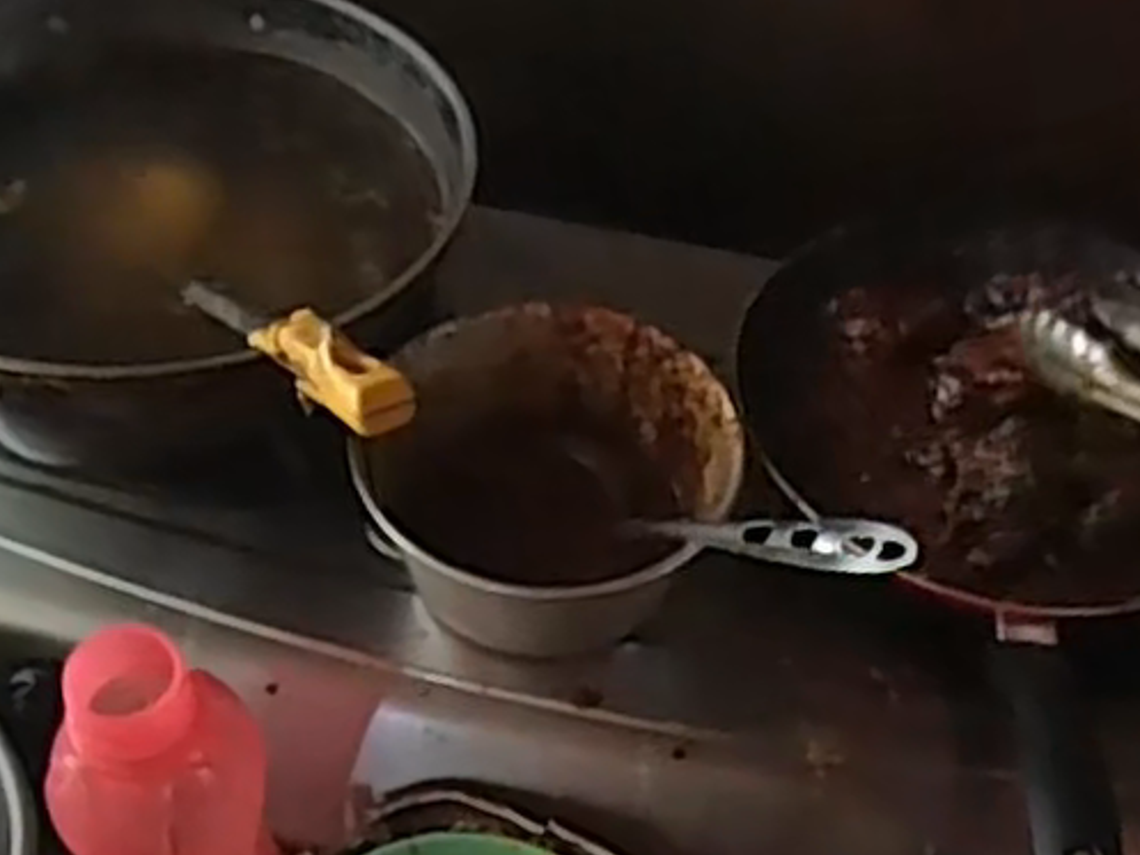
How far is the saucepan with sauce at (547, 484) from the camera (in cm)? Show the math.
Opposite edges: (349, 474), (745, 474)
Physical span ≈ 18.2 cm
Span in pixels = 745 - 349 = 396 px
Focal length ≈ 1580 px
Depth = focal length × physical span / span in pixels = 1580 × 18.2 / 396 = 72.6 cm
